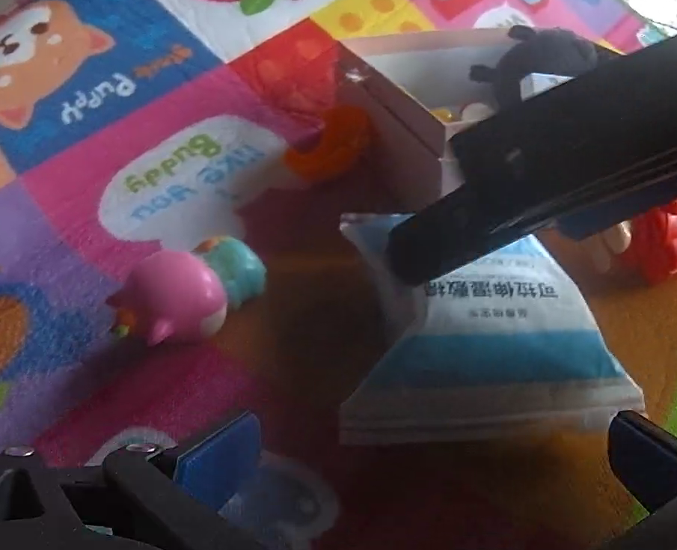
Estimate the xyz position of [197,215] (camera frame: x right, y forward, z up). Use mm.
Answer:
(-88, 340, 37)

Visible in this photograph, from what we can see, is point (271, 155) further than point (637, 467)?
Yes

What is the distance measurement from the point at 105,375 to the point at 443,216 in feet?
0.569

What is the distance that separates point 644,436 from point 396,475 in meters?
0.096

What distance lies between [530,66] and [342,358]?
10.57 inches

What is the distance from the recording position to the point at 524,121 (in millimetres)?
111

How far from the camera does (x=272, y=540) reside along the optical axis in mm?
167

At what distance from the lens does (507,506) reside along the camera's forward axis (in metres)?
0.167

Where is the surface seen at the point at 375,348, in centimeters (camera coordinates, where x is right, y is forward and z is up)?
(1.5, 23.5, -3.1)

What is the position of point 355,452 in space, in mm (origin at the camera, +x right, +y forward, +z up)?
(5, 193, -63)

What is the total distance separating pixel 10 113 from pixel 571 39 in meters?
0.426

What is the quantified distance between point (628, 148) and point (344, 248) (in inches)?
8.16

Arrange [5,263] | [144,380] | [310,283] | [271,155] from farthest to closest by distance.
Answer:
[271,155], [5,263], [310,283], [144,380]

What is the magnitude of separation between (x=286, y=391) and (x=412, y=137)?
145 mm

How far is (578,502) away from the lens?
163 mm

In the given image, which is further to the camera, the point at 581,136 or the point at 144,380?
the point at 144,380

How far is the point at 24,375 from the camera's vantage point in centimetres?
23.6

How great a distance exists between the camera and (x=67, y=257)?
0.315 metres

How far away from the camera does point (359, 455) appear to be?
19.1 centimetres

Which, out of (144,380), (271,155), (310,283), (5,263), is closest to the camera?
(144,380)

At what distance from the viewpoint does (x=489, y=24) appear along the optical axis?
1.761 ft

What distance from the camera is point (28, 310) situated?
0.276 metres

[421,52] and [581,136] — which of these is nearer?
[581,136]
